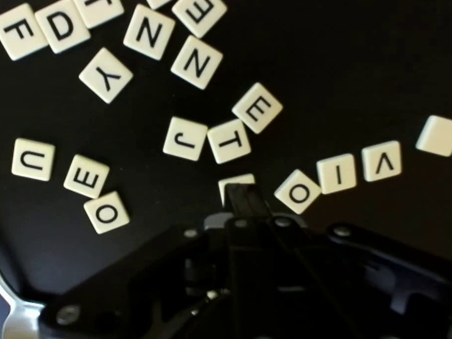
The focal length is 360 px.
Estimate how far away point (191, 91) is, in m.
0.177
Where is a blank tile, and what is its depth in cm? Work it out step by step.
Location: (440, 136)
Opposite edges: (432, 153), (448, 119)
Span in pixels = sqrt((448 - 432)^2 + (153 - 119)^2) = 38 px
Physical span ≈ 1.9 cm
Depth = focal length * physical span / span in pixels = 360 * 1.9 / 38 = 18.0 cm
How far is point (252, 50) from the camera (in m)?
0.173
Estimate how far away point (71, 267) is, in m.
0.203
